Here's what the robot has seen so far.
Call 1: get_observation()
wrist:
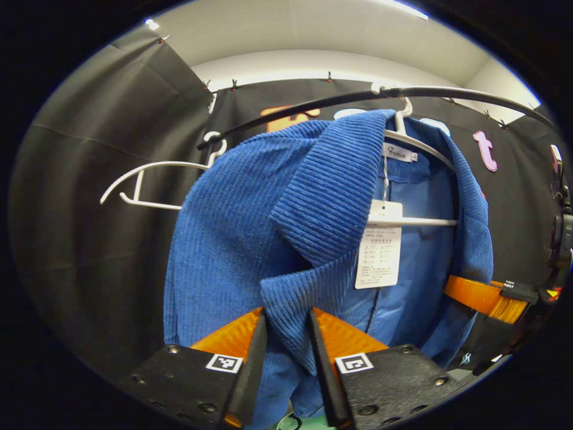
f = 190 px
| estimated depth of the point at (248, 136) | 0.83 meters |
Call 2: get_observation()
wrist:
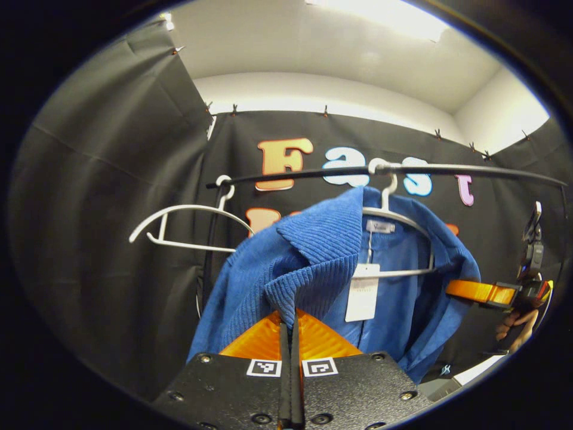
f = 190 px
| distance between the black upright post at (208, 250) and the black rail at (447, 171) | 0.50 meters |
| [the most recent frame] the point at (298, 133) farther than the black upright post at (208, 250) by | 0.53 meters |
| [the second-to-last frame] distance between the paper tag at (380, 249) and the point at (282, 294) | 0.10 meters |
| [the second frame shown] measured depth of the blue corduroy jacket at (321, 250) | 0.14 meters |
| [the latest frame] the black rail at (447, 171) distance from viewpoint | 0.21 meters |
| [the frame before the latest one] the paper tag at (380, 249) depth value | 0.16 meters |
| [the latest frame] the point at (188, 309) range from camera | 0.75 meters |
